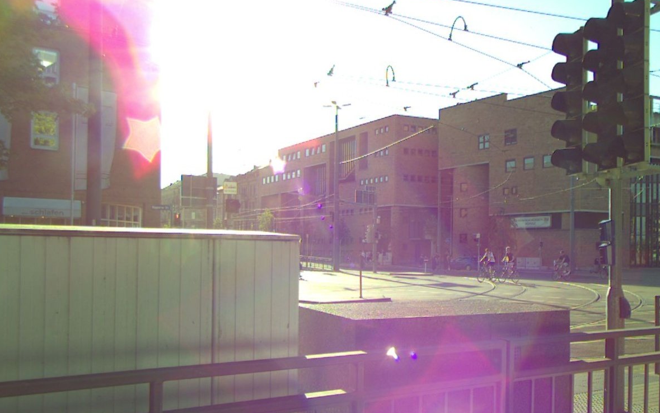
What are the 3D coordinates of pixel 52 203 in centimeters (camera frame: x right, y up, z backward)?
(-1261, 10, -2548)

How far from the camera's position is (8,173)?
987 inches

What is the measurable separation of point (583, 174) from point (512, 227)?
214ft

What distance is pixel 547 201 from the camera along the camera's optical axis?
63940 millimetres

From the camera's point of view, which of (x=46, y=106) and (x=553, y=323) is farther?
(x=46, y=106)

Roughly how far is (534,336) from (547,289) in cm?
1232

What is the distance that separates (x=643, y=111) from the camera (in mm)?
4572

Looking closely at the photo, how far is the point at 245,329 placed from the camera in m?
10.7

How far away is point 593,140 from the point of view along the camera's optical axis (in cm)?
485

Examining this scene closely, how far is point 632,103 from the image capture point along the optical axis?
14.5 feet

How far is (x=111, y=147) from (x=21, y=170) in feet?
13.1

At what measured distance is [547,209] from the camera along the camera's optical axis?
66186 mm

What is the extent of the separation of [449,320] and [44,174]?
832 inches

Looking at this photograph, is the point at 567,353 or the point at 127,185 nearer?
the point at 567,353

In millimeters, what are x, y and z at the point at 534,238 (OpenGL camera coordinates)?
(24437, -3722, -64966)

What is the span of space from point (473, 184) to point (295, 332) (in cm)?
6647

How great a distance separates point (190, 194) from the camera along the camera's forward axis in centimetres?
3267

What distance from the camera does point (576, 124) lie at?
5040 millimetres

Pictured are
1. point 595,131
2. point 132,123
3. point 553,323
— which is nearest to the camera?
point 595,131

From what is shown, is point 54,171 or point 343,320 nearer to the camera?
point 343,320

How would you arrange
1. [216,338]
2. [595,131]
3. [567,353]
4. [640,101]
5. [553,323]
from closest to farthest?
1. [640,101]
2. [595,131]
3. [567,353]
4. [216,338]
5. [553,323]

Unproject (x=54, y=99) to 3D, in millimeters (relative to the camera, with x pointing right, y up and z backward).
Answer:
(-6410, 2366, -13194)

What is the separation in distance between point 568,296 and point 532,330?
8.90 m
